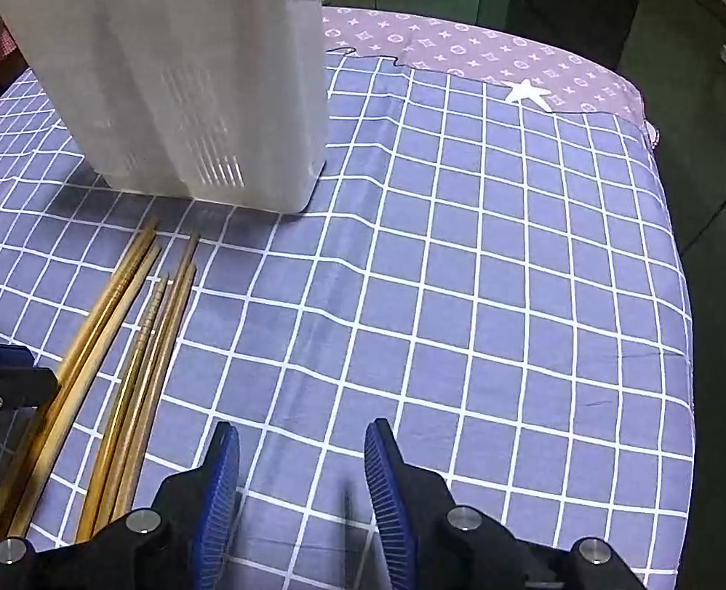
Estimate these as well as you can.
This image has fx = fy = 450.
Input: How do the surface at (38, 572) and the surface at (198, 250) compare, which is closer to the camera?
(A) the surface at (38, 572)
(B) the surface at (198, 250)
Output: (A)
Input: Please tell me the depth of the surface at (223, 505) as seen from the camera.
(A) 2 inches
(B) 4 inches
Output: (B)
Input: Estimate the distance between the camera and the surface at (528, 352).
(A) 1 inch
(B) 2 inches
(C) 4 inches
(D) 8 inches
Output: (D)
